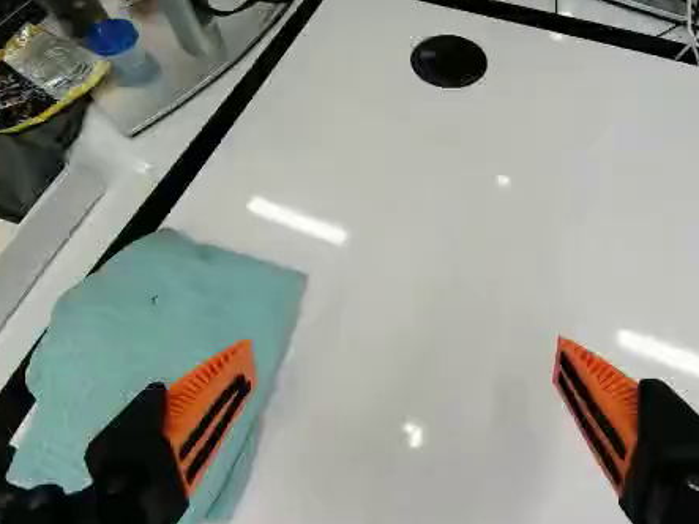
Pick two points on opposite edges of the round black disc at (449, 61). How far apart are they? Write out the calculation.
Actual span ≈ 8.6 cm
Endpoints: (411, 61), (486, 61)
Apparent span = 486 - 411 = 75 px
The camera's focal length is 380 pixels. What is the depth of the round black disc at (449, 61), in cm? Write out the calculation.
Distance from the camera = focal length * actual span / apparent span = 380 * 8.6 / 75 = 43.6 cm
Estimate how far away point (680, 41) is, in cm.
44.1
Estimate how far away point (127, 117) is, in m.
0.43
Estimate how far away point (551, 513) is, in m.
0.24
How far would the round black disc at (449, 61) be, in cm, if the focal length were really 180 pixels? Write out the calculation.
Distance from the camera = focal length * actual span / apparent span = 180 * 8.6 / 75 = 20.6 cm
